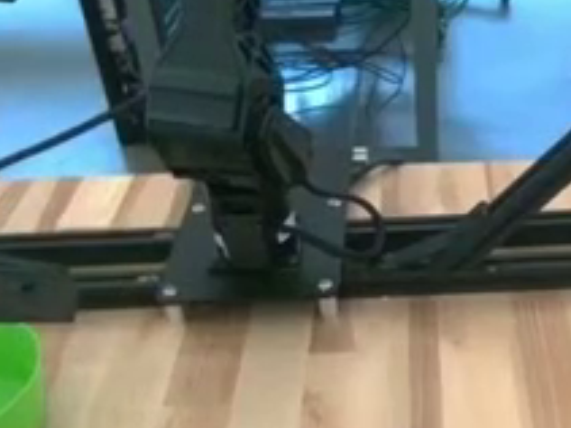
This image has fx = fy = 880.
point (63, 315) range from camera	348 mm.
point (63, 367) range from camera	614 mm.
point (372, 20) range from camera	3029 mm.
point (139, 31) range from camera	1981 mm.
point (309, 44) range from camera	2920 mm.
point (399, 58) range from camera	2902 mm.
